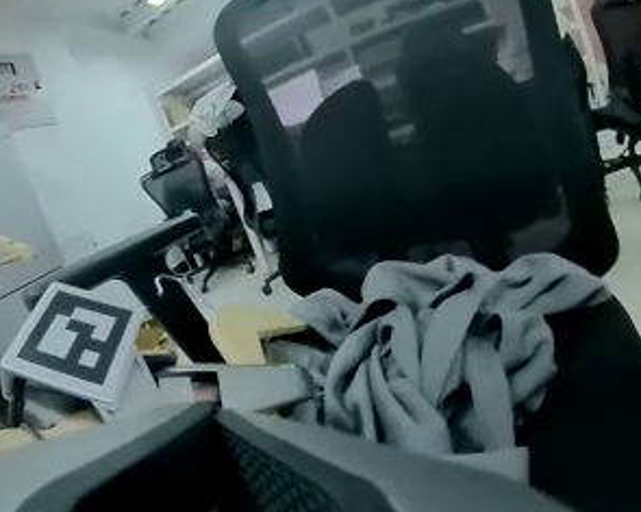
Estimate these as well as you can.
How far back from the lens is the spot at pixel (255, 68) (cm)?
50.8
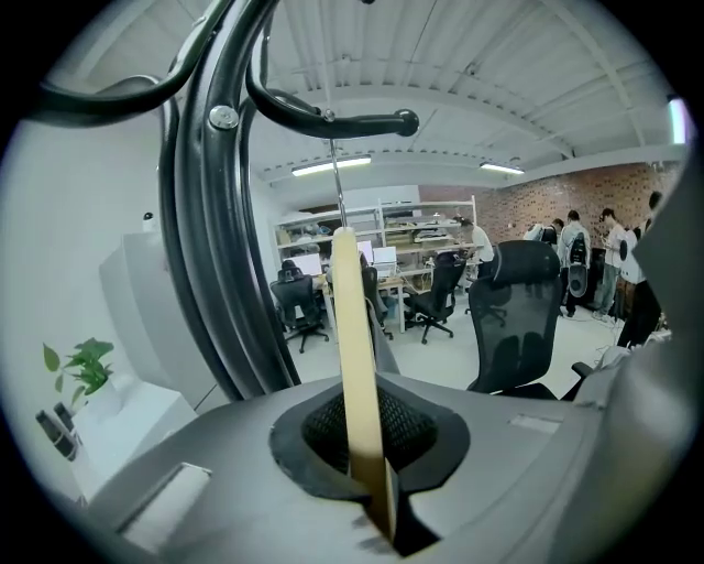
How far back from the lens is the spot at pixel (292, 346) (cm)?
217.3
